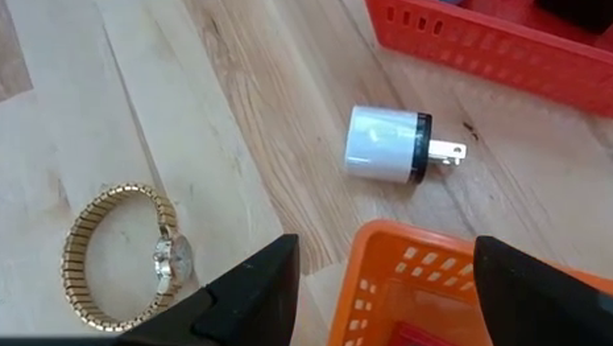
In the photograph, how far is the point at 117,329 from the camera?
18.5 cm

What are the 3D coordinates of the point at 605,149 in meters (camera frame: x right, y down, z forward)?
(0.144, -0.011, 0.193)

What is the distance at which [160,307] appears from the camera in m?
0.187

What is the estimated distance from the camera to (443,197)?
0.639 ft

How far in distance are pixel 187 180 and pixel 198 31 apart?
82 millimetres

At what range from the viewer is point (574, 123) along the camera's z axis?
7.80 inches

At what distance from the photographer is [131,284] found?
0.199 metres

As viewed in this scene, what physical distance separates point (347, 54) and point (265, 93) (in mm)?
46

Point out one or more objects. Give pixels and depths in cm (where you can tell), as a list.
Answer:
- orange basket (368, 300)
- white plug (389, 145): 17.4 cm

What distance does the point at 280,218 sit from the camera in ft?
0.656

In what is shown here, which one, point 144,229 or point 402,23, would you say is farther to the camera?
point 144,229

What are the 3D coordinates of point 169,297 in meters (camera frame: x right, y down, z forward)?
(-0.058, 0.053, 0.188)

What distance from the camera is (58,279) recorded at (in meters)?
0.203

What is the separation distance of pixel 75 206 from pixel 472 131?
0.635ft

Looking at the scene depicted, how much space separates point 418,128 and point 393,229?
0.056 metres

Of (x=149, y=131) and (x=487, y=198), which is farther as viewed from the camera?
(x=149, y=131)

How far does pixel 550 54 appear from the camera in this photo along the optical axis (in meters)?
0.159

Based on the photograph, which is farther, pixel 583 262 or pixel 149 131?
pixel 149 131
